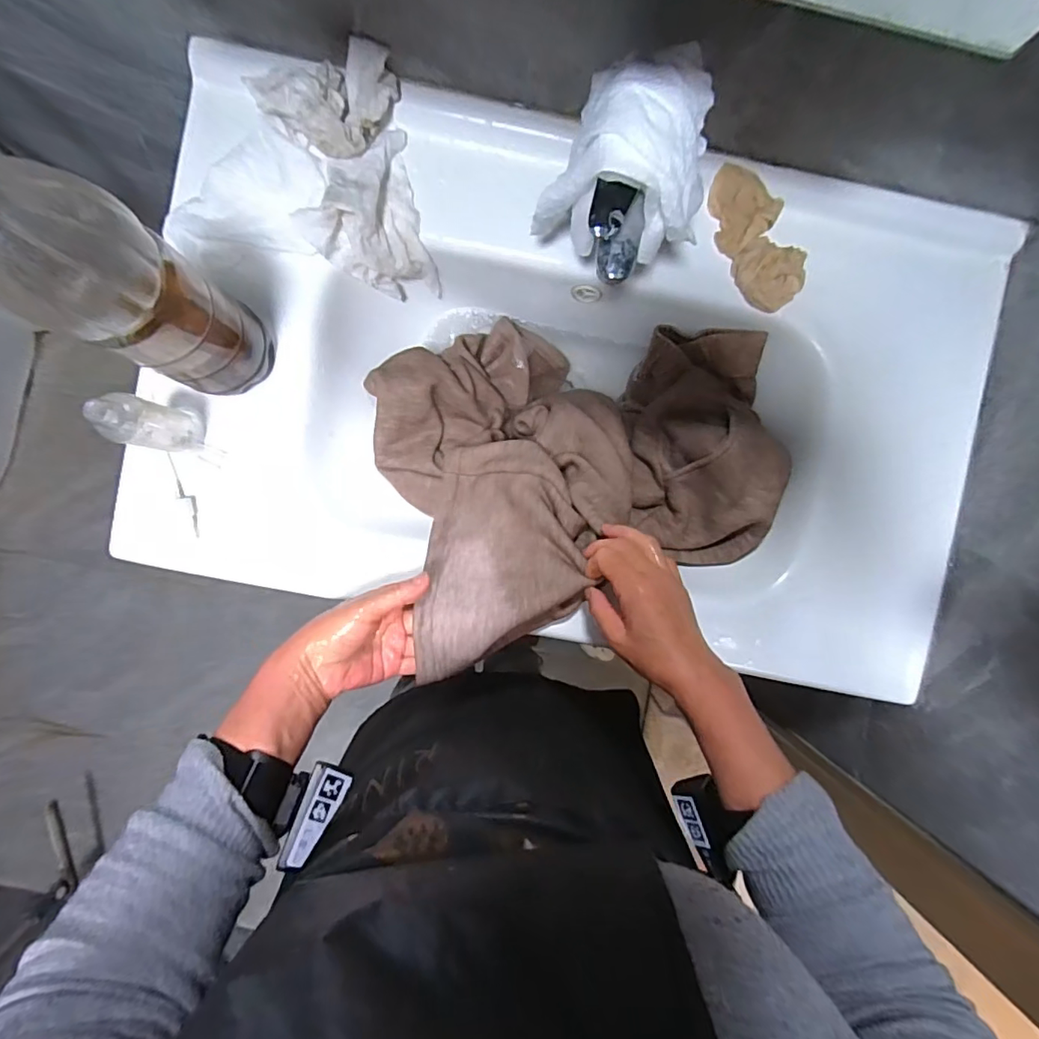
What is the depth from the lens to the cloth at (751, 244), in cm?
49.8
